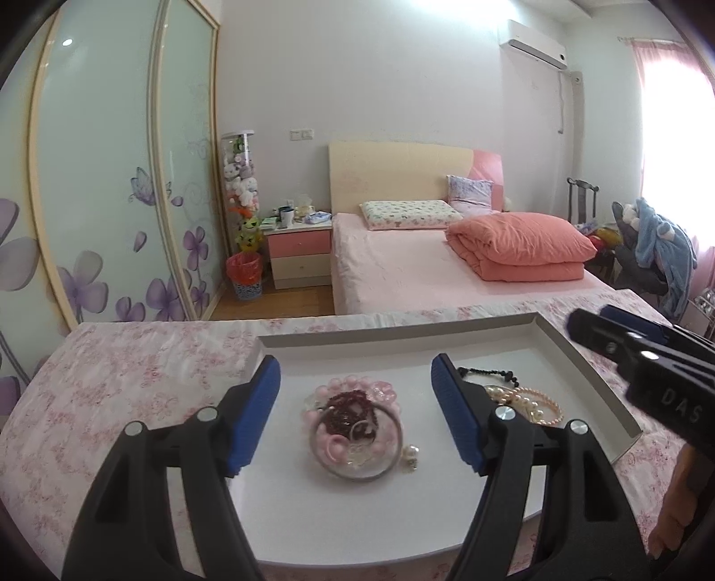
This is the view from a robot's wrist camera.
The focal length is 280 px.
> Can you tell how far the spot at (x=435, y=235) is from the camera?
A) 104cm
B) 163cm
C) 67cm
B)
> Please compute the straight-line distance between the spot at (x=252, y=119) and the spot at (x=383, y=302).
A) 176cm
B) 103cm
A)
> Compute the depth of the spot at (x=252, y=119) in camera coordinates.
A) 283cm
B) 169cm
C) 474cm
B)
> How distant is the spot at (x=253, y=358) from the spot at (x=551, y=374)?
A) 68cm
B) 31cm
B)
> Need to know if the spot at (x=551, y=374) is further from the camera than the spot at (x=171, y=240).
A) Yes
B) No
B)
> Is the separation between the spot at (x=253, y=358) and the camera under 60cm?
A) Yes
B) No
A)
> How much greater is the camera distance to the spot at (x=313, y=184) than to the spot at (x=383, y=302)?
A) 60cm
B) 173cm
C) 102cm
C)
